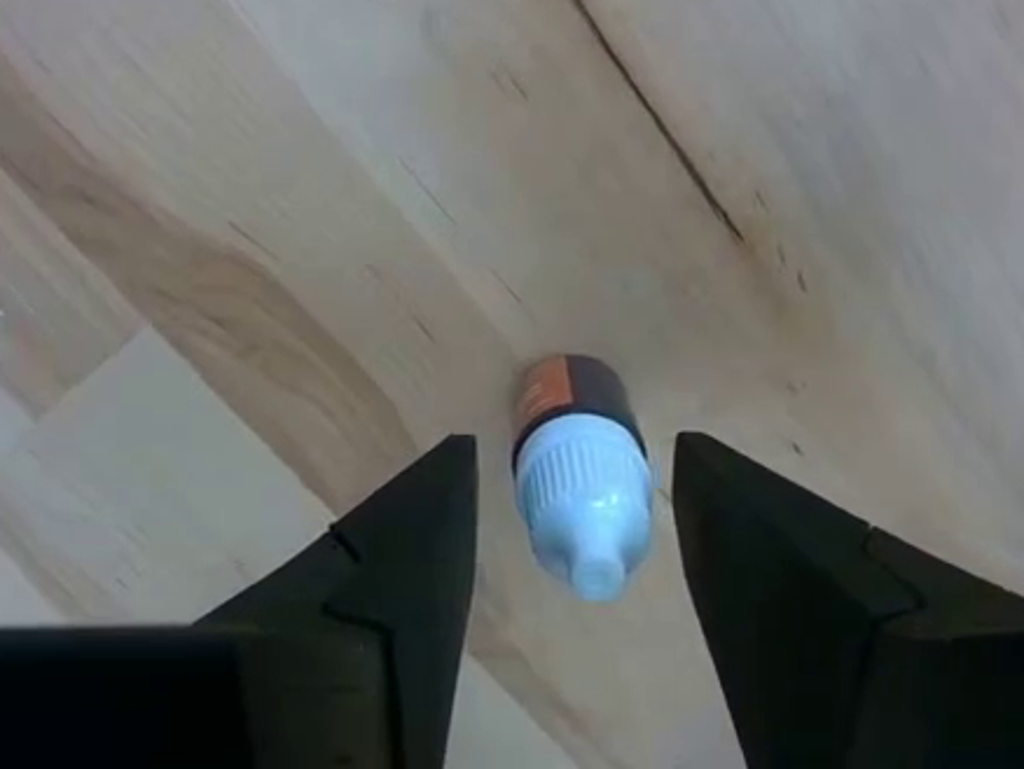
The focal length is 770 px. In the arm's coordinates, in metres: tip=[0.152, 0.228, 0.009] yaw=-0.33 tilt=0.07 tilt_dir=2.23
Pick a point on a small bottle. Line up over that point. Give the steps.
Small bottle: pixel (583, 477)
Where the gripper would land: (594, 476)
Offset right in the picture ~ -0.002 m
Offset up in the picture ~ 0.008 m
Picture right, in the arm's axes = (cos(yaw), sin(yaw)) = (cos(-0.33), sin(-0.33)) = (0.946, -0.324)
Picture up, in the arm's axes = (-sin(yaw), cos(yaw)) = (0.324, 0.946)
Move = offset right * picture right + offset up * picture up = -0.002 * (0.946, -0.324) + 0.008 * (0.324, 0.946) = (0.001, 0.008) m
Goal = tip + move = (0.152, 0.228) + (0.001, 0.008) = (0.153, 0.236) m
Distance to move = sqrt(0.001**2 + 0.008**2) = 0.008 m
Lined up to begin with (within 0.02 m)? 0.008 < 0.02, so yes
